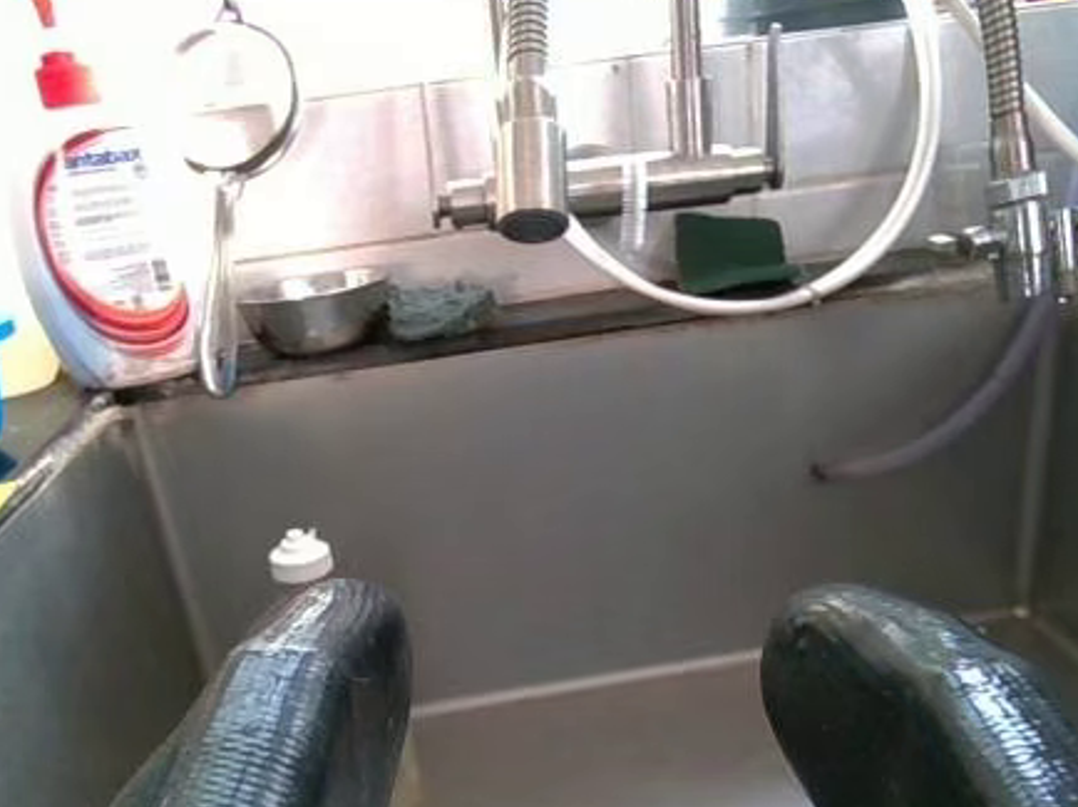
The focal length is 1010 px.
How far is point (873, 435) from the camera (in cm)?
57.2
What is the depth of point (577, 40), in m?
0.534
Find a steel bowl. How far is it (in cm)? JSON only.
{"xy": [321, 311], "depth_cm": 51.4}
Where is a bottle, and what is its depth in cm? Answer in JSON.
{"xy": [95, 249], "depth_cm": 48.7}
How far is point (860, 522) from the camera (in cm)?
59.2
